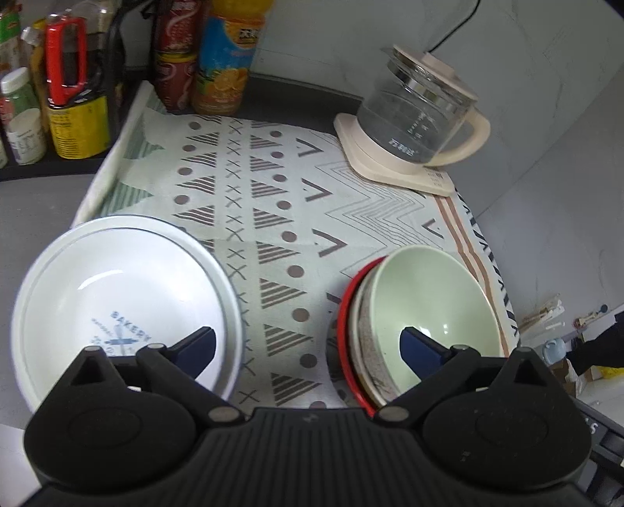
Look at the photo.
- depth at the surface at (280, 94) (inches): 16.6
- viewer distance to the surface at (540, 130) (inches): 23.5
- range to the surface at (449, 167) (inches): 28.2
